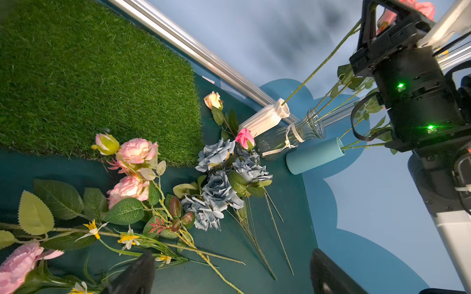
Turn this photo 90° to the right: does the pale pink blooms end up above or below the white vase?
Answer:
above
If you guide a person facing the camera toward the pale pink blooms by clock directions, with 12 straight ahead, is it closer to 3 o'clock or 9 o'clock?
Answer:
3 o'clock
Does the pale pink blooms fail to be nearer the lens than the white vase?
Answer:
no
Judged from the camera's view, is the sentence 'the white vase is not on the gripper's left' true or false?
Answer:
true
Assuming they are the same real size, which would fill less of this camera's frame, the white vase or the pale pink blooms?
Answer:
the white vase
